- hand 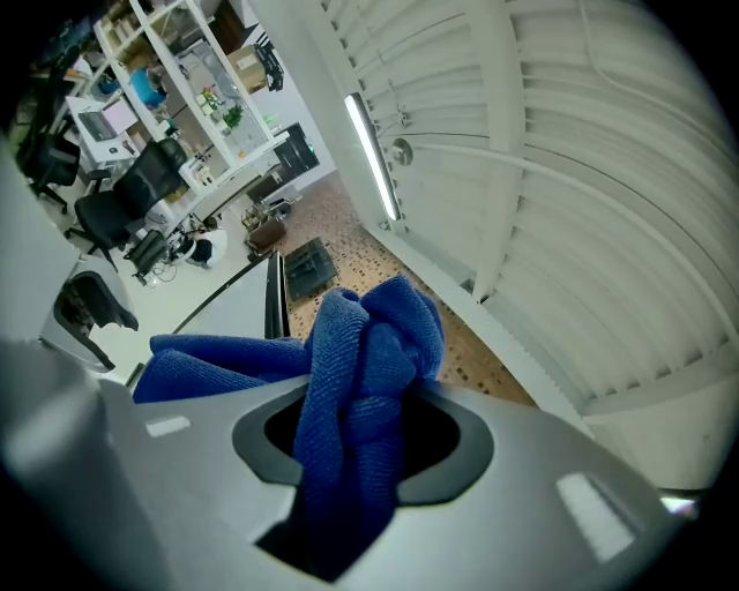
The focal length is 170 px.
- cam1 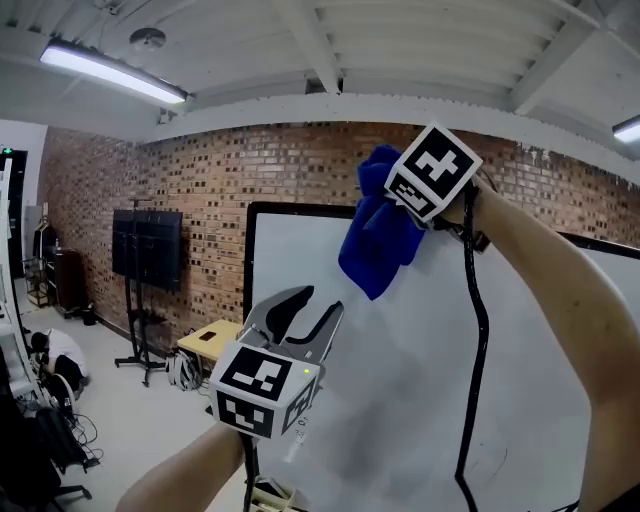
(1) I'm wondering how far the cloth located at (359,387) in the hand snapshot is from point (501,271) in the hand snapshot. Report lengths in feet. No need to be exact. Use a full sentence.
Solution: Point (501,271) in the hand snapshot and the cloth located at (359,387) in the hand snapshot are 5 feet apart.
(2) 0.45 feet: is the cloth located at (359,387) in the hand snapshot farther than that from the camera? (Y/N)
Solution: N
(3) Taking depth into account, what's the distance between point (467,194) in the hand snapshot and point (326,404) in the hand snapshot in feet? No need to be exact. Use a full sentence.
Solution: Point (326,404) in the hand snapshot lies at a distance from point (467,194) in the hand snapshot of about 5 feet.
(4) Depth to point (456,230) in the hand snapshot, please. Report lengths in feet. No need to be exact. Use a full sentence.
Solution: From the lens, point (456,230) in the hand snapshot is about 5 feet away.
